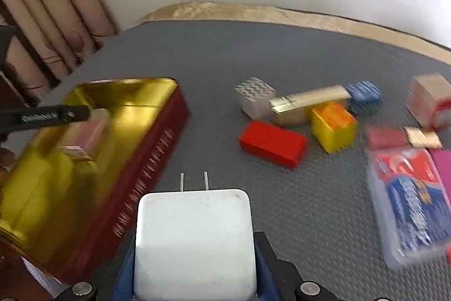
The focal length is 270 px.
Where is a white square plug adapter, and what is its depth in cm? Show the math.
Pixel: (193, 239)
Edge pixels: (135, 239), (252, 238)
Size in the image = √((252 − 135)² + (239 − 238)²) = 117 px
Actual size ≈ 4.4 cm
Distance from the camera = focal length × actual size / size in the image = 270 × 4.4 / 117 = 10.2 cm
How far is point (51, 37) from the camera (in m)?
0.715
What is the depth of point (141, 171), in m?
0.248
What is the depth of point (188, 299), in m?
0.086
